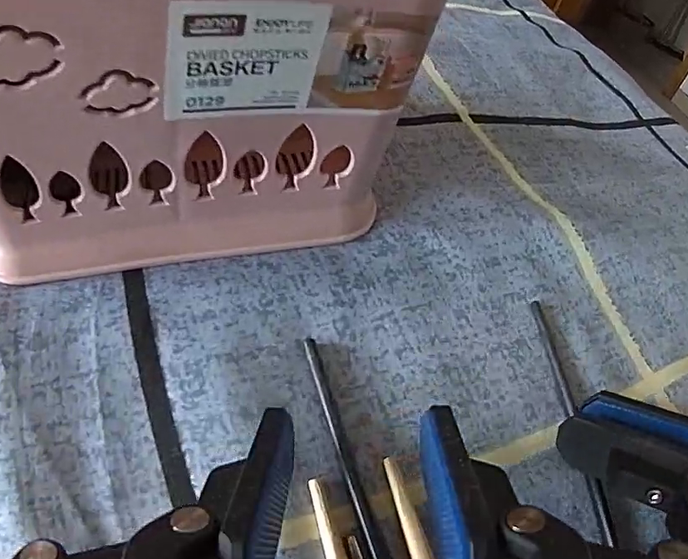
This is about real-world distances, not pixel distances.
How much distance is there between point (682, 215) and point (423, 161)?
0.160 metres

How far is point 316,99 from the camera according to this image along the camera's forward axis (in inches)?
5.17

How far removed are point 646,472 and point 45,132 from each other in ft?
0.595

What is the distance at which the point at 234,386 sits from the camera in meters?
0.136

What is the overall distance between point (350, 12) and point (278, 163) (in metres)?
0.053

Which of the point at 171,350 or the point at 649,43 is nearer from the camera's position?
the point at 171,350

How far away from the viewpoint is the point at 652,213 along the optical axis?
237 millimetres

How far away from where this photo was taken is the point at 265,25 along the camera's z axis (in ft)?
0.350

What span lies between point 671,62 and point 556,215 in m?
3.662

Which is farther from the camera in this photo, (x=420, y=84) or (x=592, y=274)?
(x=420, y=84)

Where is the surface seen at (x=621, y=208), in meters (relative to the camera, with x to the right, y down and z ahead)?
(0.141, -0.037, 0.231)

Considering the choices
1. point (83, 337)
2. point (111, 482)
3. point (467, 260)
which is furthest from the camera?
point (467, 260)

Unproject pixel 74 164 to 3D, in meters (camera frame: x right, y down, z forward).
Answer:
(-0.072, -0.031, 0.122)

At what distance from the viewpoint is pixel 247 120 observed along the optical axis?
5.13 inches

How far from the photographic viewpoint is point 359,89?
5.21 inches

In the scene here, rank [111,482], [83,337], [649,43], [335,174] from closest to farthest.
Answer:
[111,482]
[83,337]
[335,174]
[649,43]

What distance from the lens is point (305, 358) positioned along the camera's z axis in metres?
0.148

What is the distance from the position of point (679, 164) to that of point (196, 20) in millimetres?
308

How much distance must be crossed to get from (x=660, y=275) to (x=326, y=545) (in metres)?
0.188

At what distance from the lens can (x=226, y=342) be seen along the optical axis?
144mm

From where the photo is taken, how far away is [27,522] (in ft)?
0.326

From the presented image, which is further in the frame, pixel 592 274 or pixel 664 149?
pixel 664 149

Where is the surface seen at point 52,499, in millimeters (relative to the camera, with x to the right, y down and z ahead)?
(-74, 55, 106)
